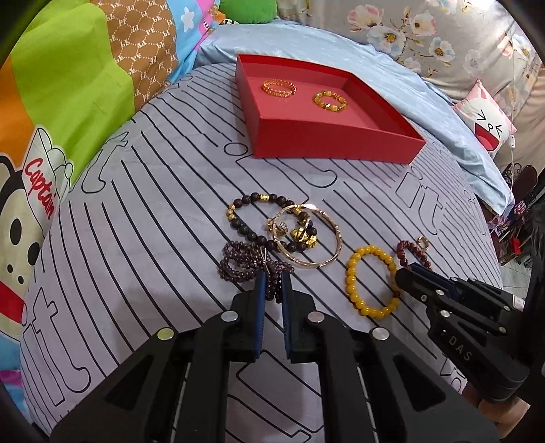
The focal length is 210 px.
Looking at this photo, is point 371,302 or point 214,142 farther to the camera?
point 214,142

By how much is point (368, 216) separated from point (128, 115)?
0.33 m

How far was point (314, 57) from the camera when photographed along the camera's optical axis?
0.38 metres

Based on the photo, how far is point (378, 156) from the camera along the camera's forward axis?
0.780 feet

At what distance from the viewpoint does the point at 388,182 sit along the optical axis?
229 millimetres

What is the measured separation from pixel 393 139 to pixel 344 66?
1.149 ft

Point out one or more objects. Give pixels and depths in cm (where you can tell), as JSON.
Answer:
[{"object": "gold bangle", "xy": [326, 252]}, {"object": "black bead bracelet", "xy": [245, 228]}, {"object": "purple bead bracelet", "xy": [238, 258]}, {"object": "red box", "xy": [334, 143], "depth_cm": 20.5}]

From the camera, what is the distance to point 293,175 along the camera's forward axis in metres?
0.20

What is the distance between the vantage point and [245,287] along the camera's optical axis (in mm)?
142

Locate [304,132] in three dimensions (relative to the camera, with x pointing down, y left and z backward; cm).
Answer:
(-8.4, -3.1, -18.5)

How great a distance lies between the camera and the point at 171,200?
0.16m

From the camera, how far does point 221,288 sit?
0.453 feet

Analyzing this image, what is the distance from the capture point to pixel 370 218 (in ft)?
0.64

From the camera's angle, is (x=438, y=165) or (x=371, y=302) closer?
(x=371, y=302)

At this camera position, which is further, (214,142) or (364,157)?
(364,157)

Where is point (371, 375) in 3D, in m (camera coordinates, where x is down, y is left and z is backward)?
(0.053, -0.034, -0.051)

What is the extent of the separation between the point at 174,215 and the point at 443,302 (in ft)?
0.69

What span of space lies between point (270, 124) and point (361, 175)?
0.12m
